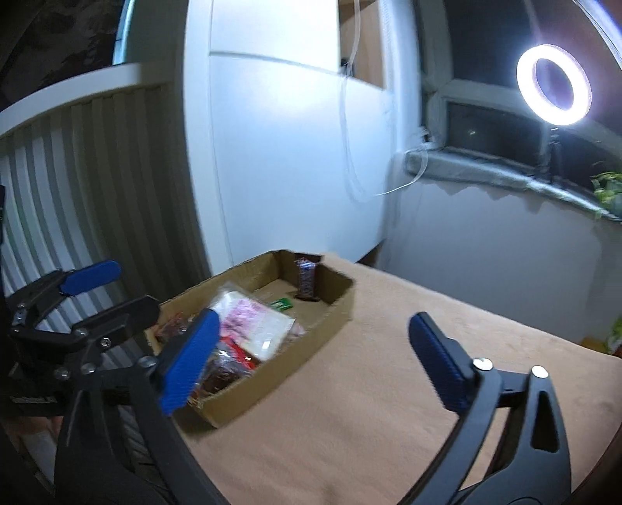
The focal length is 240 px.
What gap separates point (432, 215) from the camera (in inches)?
28.46

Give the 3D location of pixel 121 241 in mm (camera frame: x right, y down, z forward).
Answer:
(-328, -7, 318)

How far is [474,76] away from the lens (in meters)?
0.880

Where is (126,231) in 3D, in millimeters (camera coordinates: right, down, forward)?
(-318, -24, 321)

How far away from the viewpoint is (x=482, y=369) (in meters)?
0.061

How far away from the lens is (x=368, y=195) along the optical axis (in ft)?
2.216

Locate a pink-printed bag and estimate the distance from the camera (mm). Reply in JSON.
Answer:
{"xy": [253, 323], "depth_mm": 270}

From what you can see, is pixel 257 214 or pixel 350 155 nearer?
pixel 257 214

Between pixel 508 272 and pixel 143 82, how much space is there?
3.329ft

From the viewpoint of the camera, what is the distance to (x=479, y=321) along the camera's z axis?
0.303 m

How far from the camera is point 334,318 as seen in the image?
286 millimetres

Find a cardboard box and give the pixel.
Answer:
[331,307]

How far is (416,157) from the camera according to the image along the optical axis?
26.82 inches

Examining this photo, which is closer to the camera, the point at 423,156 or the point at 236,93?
the point at 236,93

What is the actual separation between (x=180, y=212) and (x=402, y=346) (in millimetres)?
391

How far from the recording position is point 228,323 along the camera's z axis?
25.9cm

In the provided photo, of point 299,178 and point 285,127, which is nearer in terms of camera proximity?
point 285,127

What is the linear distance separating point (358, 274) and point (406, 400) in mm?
258

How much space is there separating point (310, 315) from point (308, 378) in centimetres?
10.6
